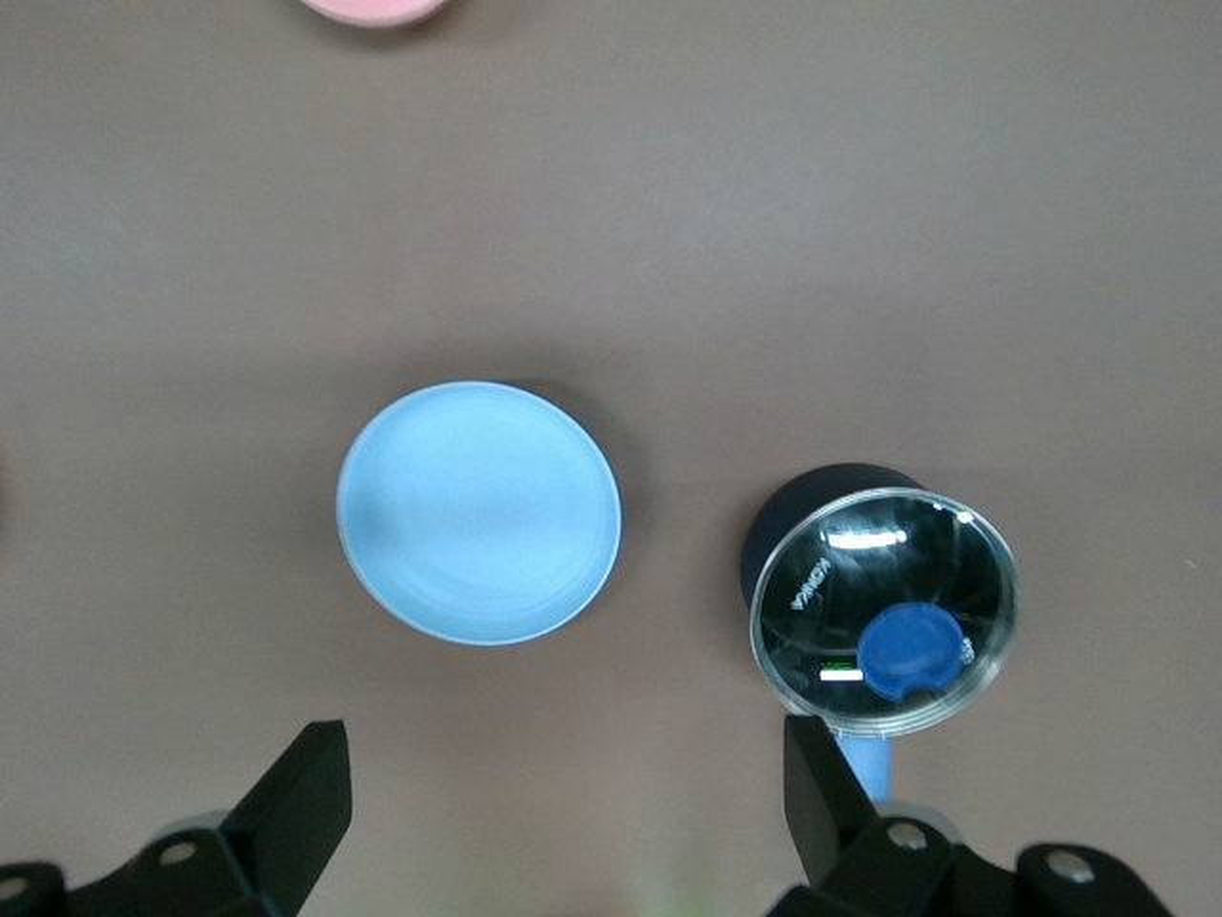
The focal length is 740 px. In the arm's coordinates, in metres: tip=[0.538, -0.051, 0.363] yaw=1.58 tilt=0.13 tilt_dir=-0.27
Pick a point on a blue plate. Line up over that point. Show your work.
Blue plate: at (480, 509)
Going straight down, the gripper lands at: (613, 420)
Error right in the picture ≈ -0.099 m
Error up in the picture ≈ -0.064 m
Picture right, in the arm's axes = (cos(yaw), sin(yaw)) = (cos(1.58), sin(1.58)) = (-0.009, 1.000)
Picture up, in the arm's axes = (-sin(yaw), cos(yaw)) = (-1.000, -0.009)
Move = error right × picture right + error up × picture up = -0.099 × (-0.009, 1.000) + (-0.064) × (-1.000, -0.009) = (0.065, -0.098) m
Goal = tip + move = (0.538, -0.051) + (0.065, -0.098) = (0.603, -0.149) m
Distance to move = √(0.065² + (-0.098)²) = 0.118 m
Lined up to begin with (within 0.02 m)? 0.118 ≥ 0.02, so no
